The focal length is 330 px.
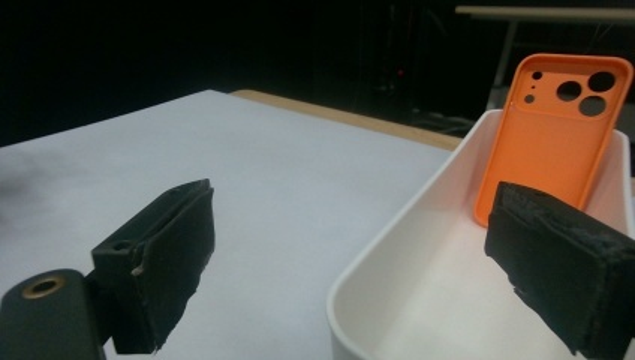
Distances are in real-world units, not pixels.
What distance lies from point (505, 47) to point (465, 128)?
64.7 centimetres

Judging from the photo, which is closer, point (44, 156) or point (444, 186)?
point (444, 186)

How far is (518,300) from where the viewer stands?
0.755 feet

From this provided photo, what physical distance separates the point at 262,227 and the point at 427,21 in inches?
60.52

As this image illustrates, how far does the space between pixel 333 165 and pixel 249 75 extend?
1.30 m

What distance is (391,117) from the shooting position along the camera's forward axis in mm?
1962

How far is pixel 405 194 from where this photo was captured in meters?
0.35

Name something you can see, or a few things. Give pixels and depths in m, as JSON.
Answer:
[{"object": "phone case", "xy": [550, 143], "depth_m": 0.271}, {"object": "tray", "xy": [390, 255], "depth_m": 0.161}]

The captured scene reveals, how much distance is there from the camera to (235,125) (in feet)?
1.71

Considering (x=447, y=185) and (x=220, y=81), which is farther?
(x=220, y=81)

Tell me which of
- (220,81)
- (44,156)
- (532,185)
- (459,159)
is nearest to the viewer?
(459,159)

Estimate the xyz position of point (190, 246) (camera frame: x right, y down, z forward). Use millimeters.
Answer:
(-31, 17, 81)

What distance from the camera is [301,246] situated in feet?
0.93

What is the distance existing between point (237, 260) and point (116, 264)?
21.8 centimetres

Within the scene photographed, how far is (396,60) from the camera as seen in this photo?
1.93 meters

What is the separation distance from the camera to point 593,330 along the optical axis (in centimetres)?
6.3

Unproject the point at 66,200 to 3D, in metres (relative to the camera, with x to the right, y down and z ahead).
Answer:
(-0.269, 0.022, 0.348)

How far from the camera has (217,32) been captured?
136.3cm
